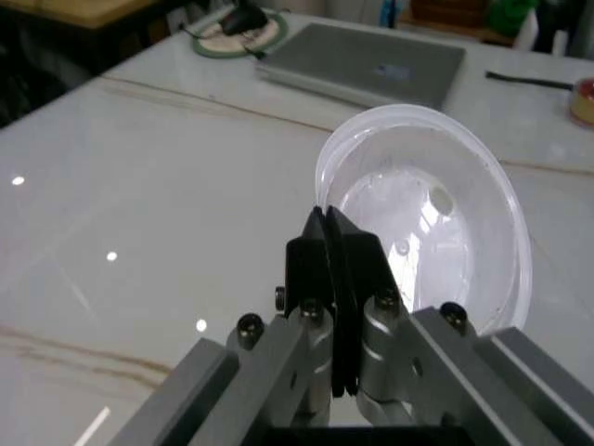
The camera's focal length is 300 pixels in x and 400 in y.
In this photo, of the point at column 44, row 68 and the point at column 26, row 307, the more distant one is the point at column 44, row 68.
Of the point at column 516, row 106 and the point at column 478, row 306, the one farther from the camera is the point at column 516, row 106.
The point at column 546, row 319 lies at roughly 228 mm from the camera.
